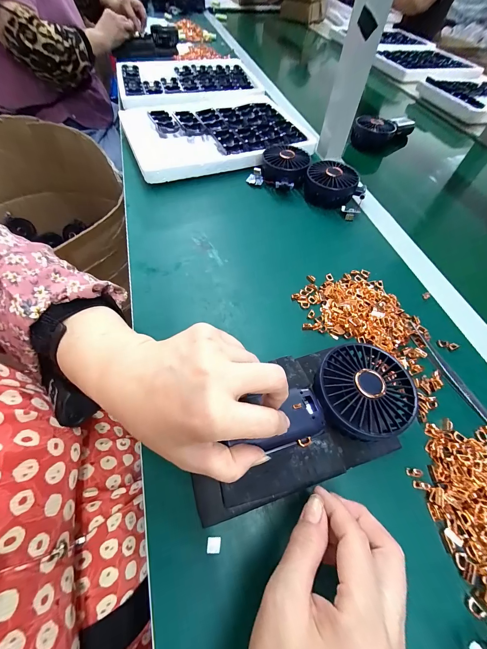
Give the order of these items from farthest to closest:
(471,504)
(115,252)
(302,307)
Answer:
(115,252), (302,307), (471,504)

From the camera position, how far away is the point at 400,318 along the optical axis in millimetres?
337

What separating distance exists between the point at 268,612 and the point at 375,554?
75mm

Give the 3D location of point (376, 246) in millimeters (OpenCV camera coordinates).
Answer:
(212, -124, 420)

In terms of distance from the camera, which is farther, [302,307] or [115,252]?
[115,252]

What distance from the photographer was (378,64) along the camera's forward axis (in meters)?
0.91

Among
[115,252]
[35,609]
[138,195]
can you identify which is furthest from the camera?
[115,252]

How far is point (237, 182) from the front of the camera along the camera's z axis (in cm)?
50.4

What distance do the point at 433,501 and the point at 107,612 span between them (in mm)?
294

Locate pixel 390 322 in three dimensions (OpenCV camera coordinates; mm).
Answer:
(183, -2, 327)

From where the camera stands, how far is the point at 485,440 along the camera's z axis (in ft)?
0.88

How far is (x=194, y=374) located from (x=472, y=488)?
0.28 metres

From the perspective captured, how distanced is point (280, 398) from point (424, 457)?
0.18 m

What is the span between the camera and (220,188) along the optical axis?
48.6 cm

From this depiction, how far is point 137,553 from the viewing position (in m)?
0.25

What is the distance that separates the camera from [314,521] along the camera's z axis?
17.9cm

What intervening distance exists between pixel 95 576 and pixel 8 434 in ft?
0.48

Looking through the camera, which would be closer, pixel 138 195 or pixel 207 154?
pixel 138 195

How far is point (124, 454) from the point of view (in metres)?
0.28

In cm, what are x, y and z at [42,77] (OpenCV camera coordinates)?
(-62.4, -76.6, 81.6)

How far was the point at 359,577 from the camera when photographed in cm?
14.7

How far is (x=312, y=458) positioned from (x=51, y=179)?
4.041 feet

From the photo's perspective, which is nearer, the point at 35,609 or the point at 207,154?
the point at 35,609
